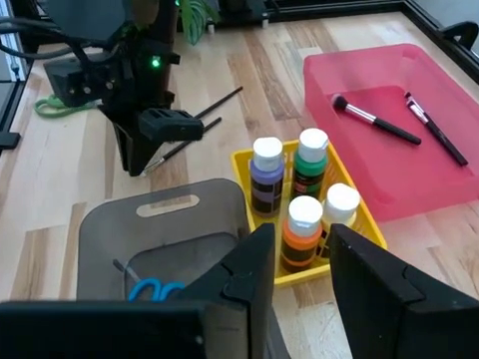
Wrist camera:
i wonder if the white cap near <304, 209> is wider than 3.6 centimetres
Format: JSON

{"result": false}

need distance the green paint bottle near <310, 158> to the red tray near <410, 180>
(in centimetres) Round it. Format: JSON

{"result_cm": 17}

